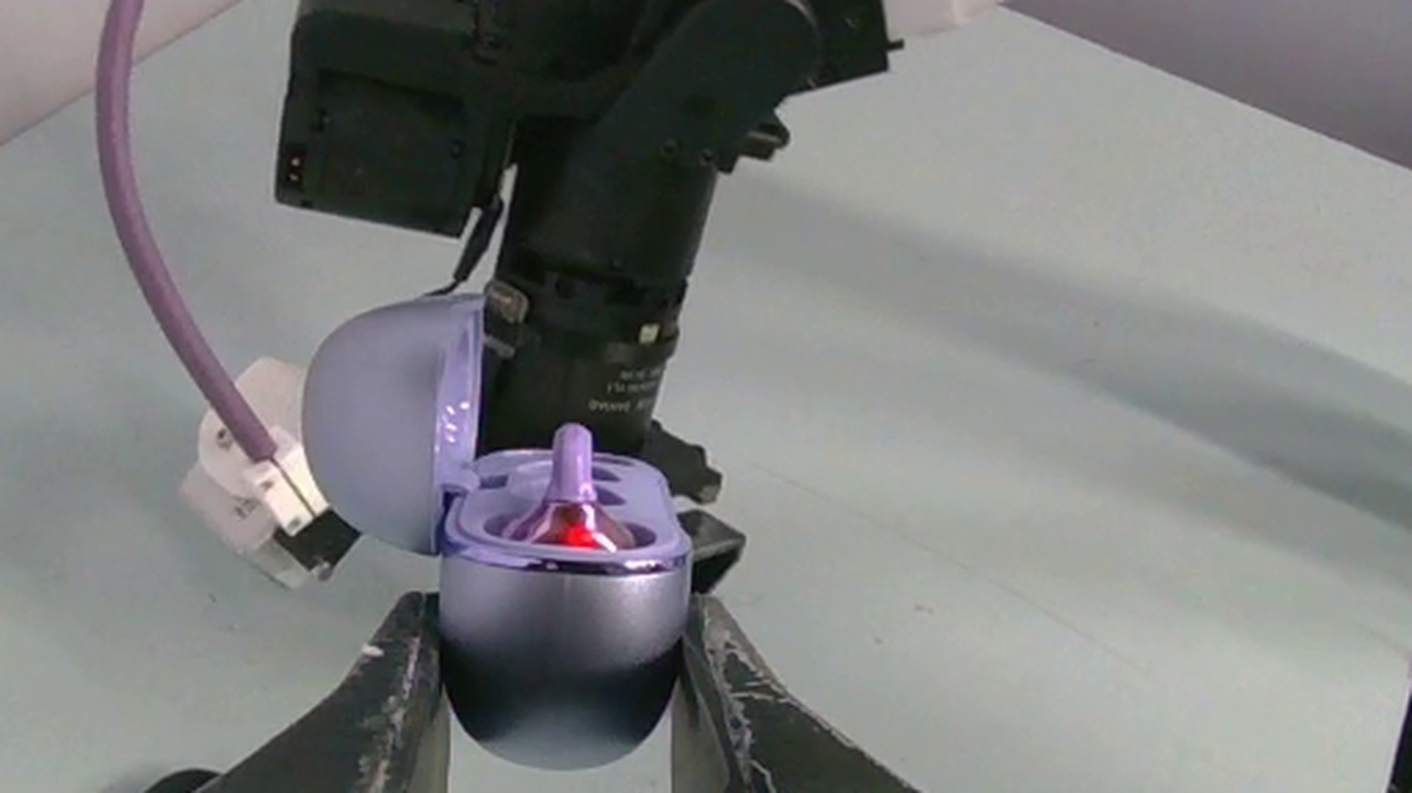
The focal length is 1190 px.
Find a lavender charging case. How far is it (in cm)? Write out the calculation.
Position in the image: (559, 614)
Edges: (387, 308), (644, 737)
Size in pixels = sqrt((644 - 387)**2 + (737 - 308)**2) = 500 px
Real size ~ 5.3 cm
Distance from the camera = focal length * real size / size in pixels = 1190 * 5.3 / 500 = 12.6 cm
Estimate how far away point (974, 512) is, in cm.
52.5
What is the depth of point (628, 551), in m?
0.123
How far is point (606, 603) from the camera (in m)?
0.120
